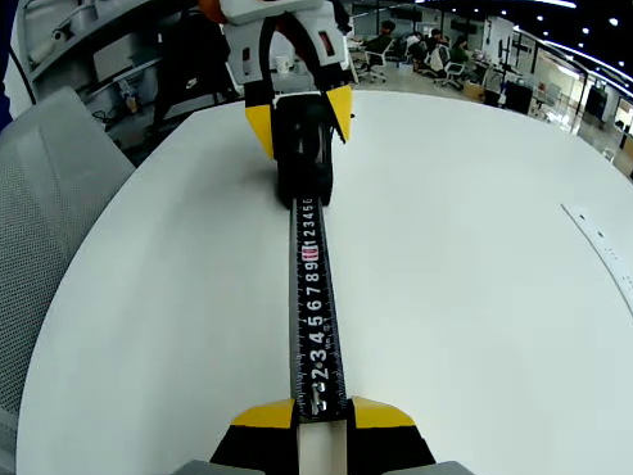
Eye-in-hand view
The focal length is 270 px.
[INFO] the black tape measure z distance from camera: 0.114 metres
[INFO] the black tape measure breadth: 0.024 metres
